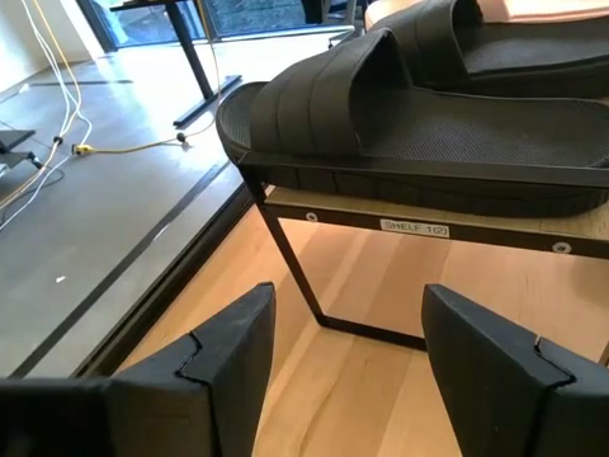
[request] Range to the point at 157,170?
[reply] Approx. 8.1 ft.
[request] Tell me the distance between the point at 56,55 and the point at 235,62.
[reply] Approx. 7.9 ft.
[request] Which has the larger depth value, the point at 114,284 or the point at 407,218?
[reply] The point at 114,284.
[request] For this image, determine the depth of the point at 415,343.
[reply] Approx. 1.0 ft.
